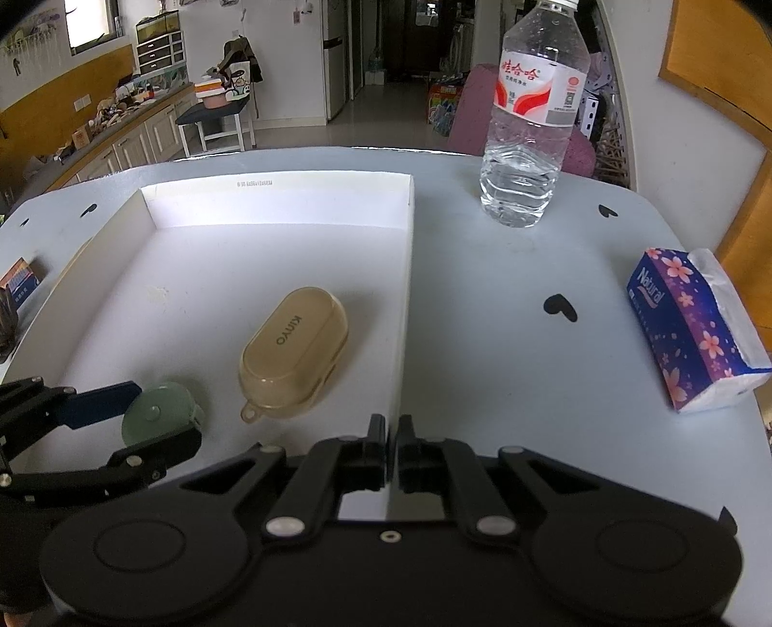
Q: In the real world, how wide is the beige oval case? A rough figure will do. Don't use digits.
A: Four centimetres
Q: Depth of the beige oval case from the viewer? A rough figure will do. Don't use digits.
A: Seventeen centimetres
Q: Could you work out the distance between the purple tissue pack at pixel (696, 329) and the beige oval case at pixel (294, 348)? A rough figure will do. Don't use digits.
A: Twenty-four centimetres
